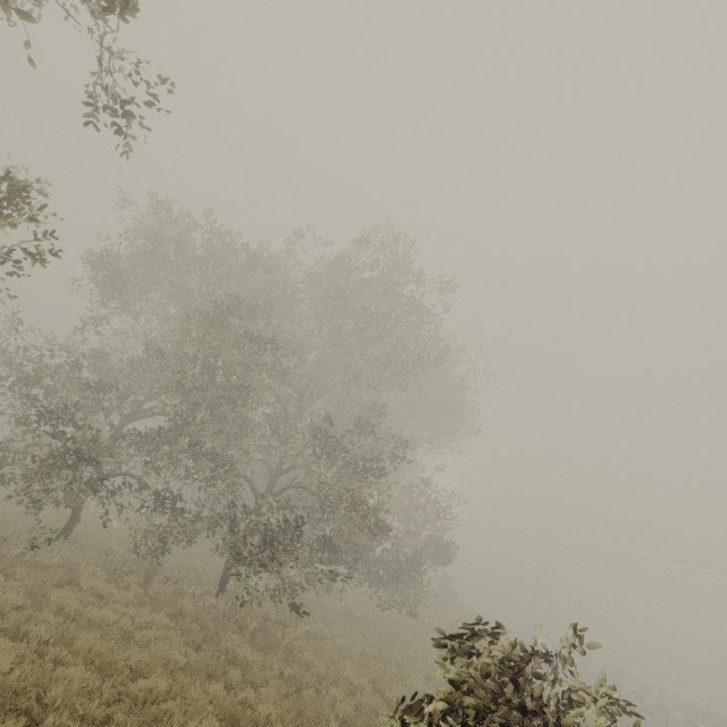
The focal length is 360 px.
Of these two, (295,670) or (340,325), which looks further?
(340,325)

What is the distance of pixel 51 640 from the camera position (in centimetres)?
731

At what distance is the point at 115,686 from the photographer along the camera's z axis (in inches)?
271

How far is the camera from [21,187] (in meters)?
5.09

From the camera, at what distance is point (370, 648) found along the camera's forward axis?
14.6 m

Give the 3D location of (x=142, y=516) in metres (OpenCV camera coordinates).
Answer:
(-7.57, 5.23, 12.45)

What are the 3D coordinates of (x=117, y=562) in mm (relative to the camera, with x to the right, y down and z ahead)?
(-9525, 7721, 14078)

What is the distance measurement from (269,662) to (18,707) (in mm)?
5592

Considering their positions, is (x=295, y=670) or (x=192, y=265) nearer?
(x=295, y=670)

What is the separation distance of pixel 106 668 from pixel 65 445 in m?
5.91

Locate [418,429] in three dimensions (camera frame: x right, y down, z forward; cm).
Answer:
(374, 452, 2470)

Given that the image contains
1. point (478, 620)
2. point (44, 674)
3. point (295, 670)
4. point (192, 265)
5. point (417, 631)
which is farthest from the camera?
point (417, 631)

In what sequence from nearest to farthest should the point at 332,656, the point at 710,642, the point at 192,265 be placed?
the point at 332,656, the point at 192,265, the point at 710,642

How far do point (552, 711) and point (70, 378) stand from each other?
1607cm

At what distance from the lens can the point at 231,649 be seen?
31.2 ft

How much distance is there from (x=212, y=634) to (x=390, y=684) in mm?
5547

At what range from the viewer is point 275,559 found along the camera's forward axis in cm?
1124

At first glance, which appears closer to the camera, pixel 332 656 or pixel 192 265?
pixel 332 656

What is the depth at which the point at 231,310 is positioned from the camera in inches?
477

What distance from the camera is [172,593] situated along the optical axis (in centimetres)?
1168

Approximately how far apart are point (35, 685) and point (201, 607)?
6428mm

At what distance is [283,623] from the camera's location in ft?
44.9
